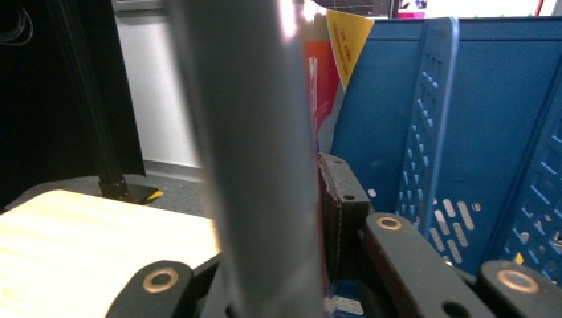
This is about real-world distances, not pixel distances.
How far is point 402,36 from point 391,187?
0.120 meters

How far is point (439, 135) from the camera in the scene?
12.9 cm

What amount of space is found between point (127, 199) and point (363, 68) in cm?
162.3

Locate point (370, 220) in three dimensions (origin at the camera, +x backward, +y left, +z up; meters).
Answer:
(-0.074, -0.023, -0.016)

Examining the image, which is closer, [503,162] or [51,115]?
[503,162]

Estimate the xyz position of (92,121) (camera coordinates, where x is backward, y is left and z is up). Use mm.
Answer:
(-1349, 886, 179)

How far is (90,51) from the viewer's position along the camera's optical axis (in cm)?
127.7

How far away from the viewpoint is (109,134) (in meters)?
1.433

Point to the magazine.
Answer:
[325, 77]

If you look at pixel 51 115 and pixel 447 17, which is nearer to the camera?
pixel 447 17

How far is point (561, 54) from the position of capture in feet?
0.584

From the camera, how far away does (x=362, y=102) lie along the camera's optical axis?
22.6cm

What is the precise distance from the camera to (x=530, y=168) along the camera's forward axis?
198mm

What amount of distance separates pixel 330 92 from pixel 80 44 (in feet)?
4.763

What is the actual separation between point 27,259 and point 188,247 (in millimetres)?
205

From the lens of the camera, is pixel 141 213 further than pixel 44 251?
Yes

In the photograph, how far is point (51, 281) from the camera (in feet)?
1.110

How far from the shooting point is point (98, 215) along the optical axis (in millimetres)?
455
